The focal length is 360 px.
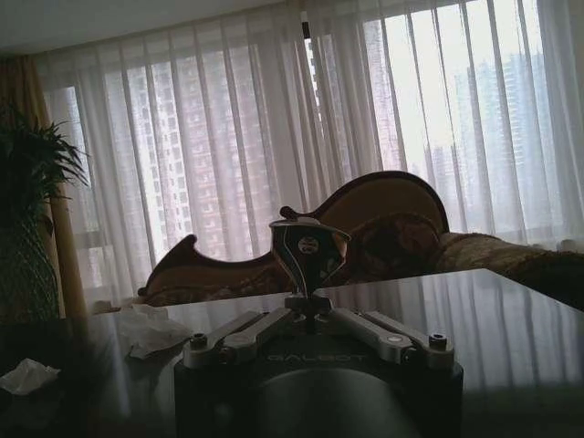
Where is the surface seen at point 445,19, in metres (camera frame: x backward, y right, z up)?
(-2.353, 1.046, 1.344)

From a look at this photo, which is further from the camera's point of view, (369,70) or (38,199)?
(369,70)

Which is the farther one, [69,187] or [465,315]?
[69,187]

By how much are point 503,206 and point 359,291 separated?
2.166m

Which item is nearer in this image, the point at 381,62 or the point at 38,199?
the point at 38,199

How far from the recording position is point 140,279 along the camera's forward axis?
2630 mm

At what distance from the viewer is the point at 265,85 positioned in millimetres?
2486

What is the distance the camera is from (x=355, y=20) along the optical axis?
242.8 cm

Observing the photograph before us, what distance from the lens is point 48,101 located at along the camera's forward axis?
265.2cm

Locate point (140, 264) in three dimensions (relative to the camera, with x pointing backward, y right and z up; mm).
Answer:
(-2630, -1089, -316)

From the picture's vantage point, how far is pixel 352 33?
2.435 m

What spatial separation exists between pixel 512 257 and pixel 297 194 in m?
1.611

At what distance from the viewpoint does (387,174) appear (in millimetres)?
1826

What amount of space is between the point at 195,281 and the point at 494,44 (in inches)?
94.54

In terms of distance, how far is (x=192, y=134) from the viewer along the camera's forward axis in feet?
8.352

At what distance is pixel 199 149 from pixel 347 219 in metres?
1.282

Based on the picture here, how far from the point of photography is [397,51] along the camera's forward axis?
94.63 inches
